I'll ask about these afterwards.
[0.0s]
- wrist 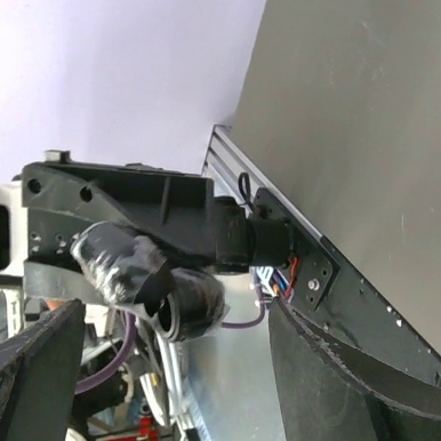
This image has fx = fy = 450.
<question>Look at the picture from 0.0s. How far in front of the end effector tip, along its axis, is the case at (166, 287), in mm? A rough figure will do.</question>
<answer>7 millimetres.</answer>
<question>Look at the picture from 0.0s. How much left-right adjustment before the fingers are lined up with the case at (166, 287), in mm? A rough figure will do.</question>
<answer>Left by 4 millimetres.</answer>
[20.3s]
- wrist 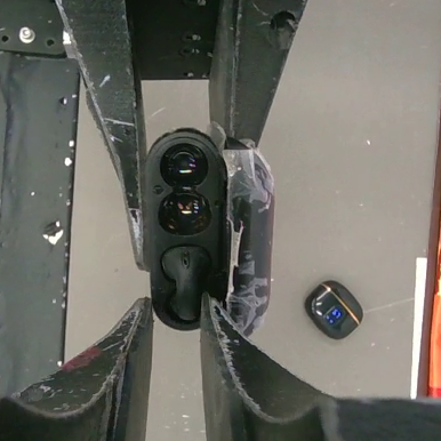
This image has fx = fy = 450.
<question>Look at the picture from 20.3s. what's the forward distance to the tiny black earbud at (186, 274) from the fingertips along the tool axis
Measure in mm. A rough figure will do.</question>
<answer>8 millimetres.</answer>
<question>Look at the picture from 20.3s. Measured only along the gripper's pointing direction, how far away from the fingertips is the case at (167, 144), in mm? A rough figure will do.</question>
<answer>31 millimetres.</answer>
